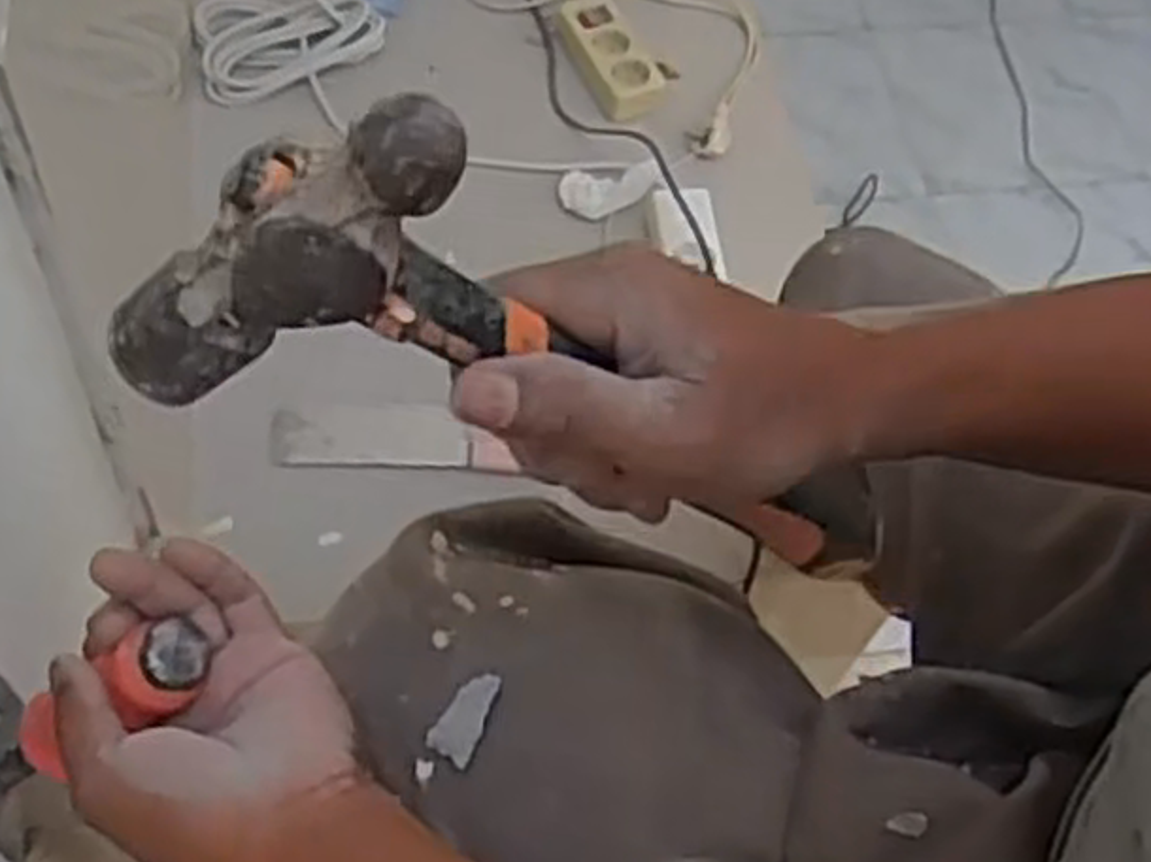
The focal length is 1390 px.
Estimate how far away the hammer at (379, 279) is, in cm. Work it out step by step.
Edges: (107, 351), (833, 535)
Real span across the view ≈ 22.1 cm
Span in pixels = √((833 − 107)² + (535 − 351)²) = 749 px
Distance = focal length × real span / span in pixels = 1390 × 22.1 / 749 = 41.0 cm
